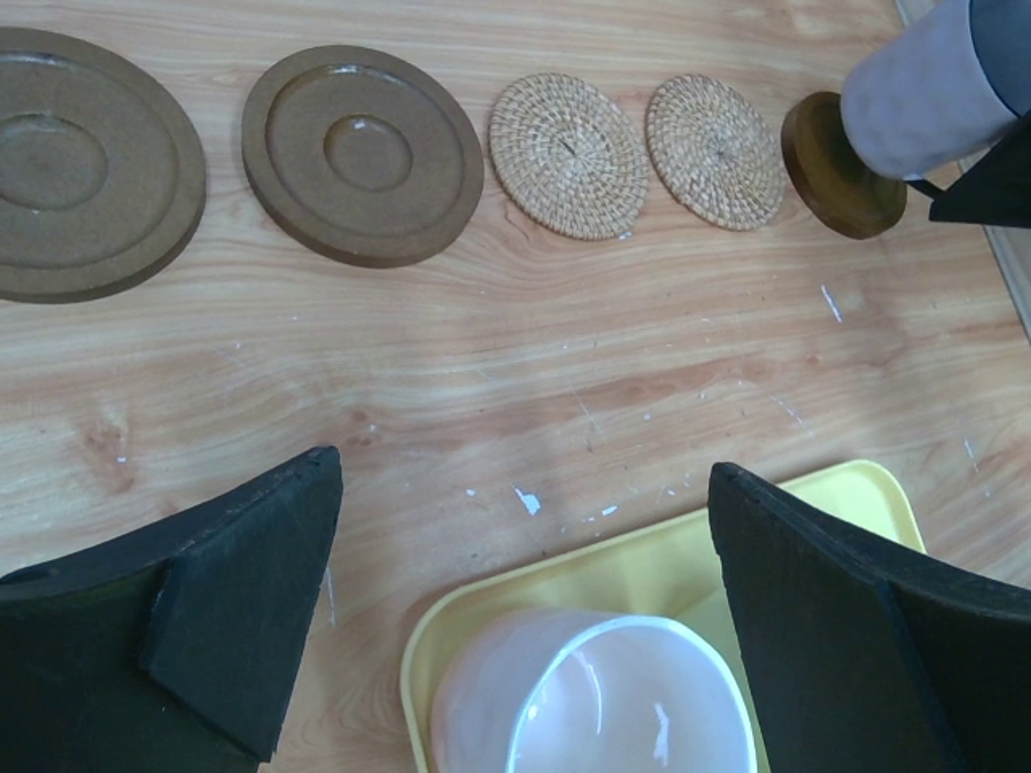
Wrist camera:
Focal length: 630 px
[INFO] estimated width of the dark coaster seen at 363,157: 0.109 meters.
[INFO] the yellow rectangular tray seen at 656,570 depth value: 0.302 meters.
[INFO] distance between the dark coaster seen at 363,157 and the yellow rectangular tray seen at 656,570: 0.239 meters.
